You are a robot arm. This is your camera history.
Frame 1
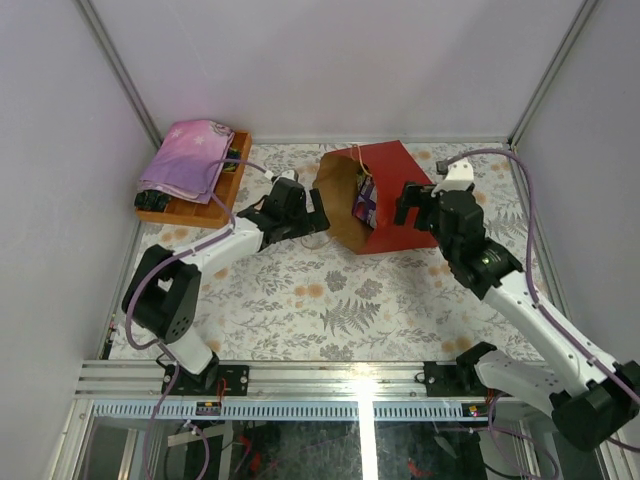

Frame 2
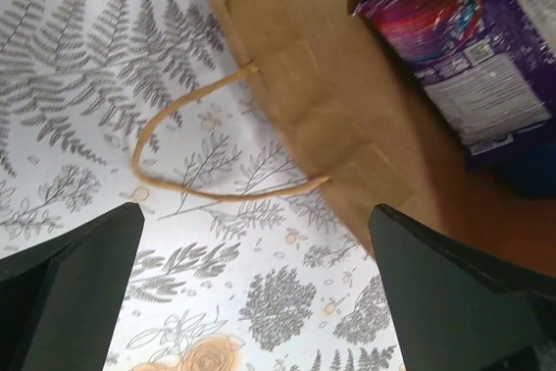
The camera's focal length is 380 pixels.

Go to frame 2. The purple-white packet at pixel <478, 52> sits 17.2cm from the gripper's fingertips.
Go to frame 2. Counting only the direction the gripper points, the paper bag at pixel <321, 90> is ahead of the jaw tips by 9.9cm.
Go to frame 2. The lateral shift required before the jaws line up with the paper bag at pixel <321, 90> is 3.8cm to the right.
